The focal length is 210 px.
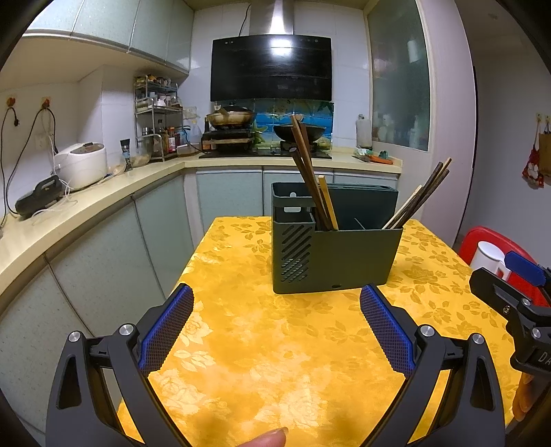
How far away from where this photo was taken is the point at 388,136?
113.5 cm

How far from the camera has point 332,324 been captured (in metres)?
0.277

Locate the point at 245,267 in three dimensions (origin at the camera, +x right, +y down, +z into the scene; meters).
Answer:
(-0.058, 0.074, 0.403)

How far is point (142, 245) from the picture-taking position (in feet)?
2.410

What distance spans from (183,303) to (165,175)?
939mm

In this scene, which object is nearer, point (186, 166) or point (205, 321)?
point (205, 321)

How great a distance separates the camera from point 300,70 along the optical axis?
114.7 cm

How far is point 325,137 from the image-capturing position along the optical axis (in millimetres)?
1464

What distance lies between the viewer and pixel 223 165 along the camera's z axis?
1054 millimetres

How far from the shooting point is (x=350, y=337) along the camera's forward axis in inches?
9.92

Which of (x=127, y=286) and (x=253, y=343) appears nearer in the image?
(x=253, y=343)

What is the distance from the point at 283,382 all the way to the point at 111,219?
68.0cm

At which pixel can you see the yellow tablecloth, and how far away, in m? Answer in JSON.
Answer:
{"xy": [276, 361], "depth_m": 0.224}

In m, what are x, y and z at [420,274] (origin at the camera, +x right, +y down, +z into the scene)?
(0.305, 0.096, 0.361)

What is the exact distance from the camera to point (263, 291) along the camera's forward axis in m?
0.343

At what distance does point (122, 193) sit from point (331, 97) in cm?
136.6

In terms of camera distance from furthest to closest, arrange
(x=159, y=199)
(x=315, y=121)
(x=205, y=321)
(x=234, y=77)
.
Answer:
(x=315, y=121)
(x=234, y=77)
(x=159, y=199)
(x=205, y=321)

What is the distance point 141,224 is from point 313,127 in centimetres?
100.8
